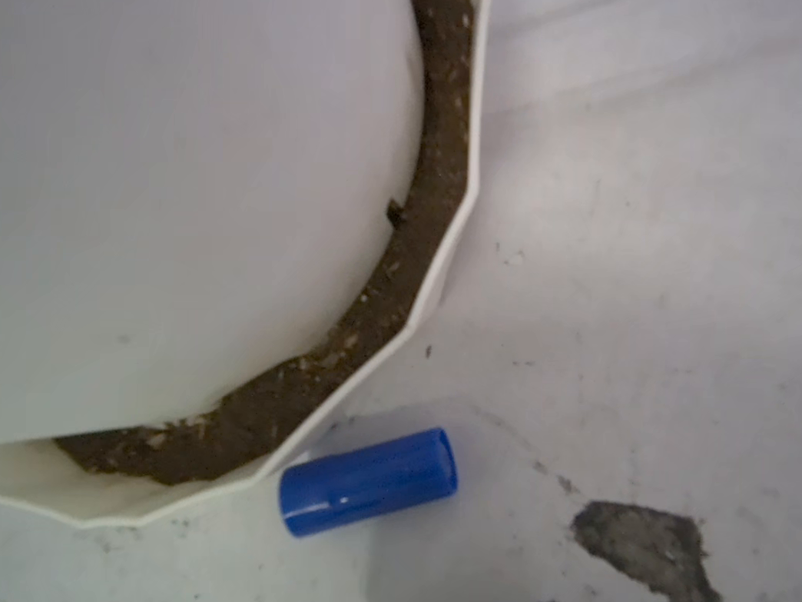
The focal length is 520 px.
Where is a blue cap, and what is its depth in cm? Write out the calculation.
Pixel: (379, 479)
Edge pixels: (279, 506), (453, 458)
Size in the image = √((453 - 279)² + (506 - 458)²) = 180 px
Physical size ≈ 3.5 cm
Depth = focal length · physical size / size in the image = 520 · 3.5 / 180 = 10.1 cm
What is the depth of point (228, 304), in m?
0.077
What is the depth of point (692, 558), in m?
0.096
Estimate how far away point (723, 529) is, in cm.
9.6
